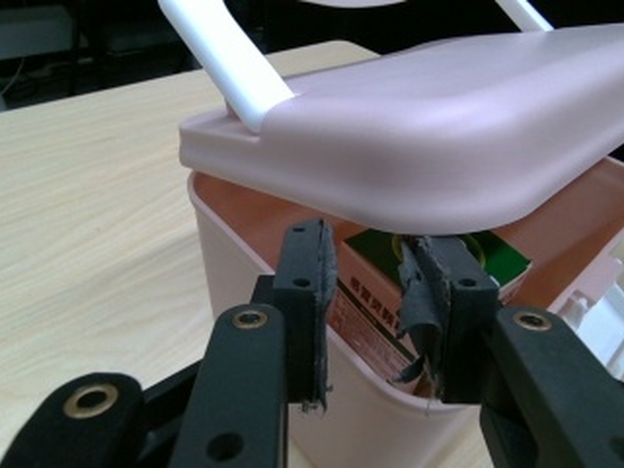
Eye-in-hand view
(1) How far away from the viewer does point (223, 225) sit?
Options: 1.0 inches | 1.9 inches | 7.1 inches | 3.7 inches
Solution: 7.1 inches
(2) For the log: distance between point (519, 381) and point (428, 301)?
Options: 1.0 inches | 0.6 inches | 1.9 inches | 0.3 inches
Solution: 1.0 inches
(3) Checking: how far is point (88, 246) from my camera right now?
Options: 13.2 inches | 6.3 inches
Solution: 13.2 inches
